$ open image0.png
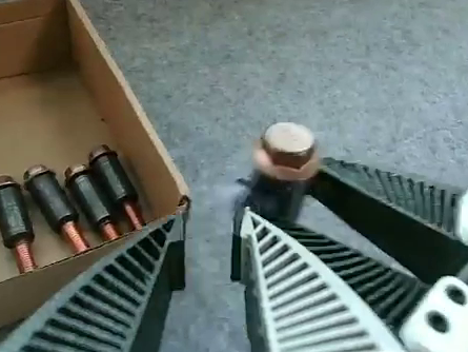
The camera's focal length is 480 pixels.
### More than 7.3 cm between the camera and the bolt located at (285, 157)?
yep

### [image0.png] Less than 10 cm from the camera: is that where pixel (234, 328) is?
nope

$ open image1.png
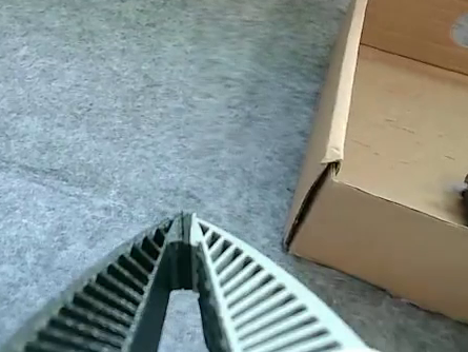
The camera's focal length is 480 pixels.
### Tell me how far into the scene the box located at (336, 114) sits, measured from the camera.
approx. 17.6 cm

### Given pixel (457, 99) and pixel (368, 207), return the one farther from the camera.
pixel (457, 99)

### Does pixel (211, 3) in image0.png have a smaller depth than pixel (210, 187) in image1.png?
nope

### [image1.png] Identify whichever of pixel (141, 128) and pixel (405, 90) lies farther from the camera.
pixel (405, 90)

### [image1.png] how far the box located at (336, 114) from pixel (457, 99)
approx. 15.6 cm

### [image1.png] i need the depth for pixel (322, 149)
approx. 17.8 cm

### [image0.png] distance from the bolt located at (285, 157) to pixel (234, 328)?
approx. 17.0 cm

